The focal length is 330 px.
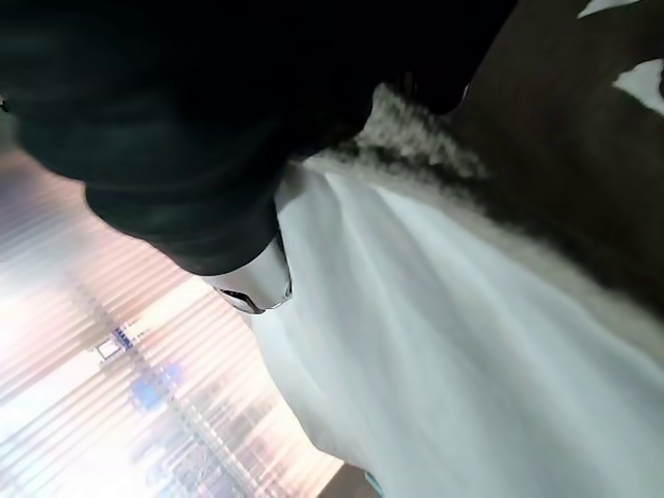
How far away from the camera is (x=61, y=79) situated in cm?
10.3

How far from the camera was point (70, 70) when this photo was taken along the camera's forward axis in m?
0.101

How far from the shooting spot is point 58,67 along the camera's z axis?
10.0cm

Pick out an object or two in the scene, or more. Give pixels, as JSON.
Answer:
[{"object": "cloth", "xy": [436, 343]}]

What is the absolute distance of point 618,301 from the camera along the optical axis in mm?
106

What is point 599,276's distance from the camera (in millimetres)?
109

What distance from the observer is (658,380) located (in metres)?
0.102

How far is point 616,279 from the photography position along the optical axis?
0.354 feet

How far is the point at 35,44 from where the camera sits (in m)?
0.097
